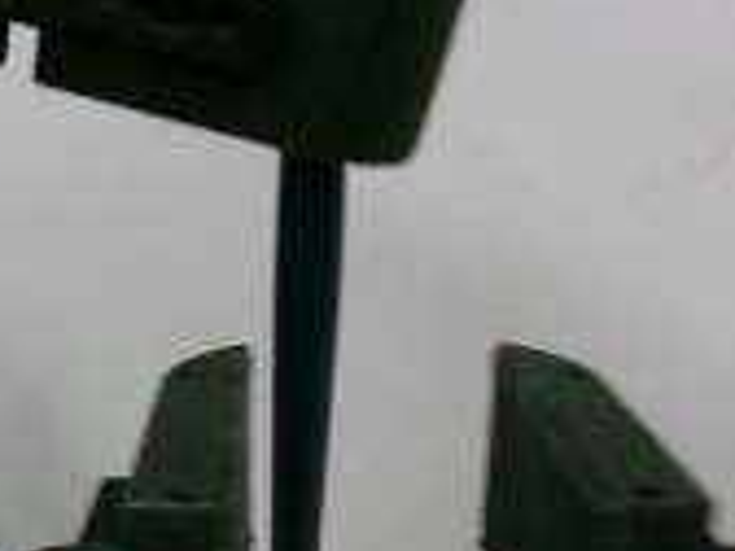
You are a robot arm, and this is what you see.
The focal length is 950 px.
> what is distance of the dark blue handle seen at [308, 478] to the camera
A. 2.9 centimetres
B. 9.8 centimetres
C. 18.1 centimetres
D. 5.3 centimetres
B
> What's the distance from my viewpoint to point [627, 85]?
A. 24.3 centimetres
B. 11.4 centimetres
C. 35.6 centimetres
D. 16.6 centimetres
C
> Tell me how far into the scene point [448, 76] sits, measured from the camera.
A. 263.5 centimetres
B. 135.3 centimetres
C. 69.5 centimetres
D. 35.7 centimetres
D
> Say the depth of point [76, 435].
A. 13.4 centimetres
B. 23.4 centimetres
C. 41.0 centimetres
B
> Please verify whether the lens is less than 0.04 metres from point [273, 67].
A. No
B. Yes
A
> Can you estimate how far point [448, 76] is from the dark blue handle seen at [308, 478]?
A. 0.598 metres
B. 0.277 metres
B
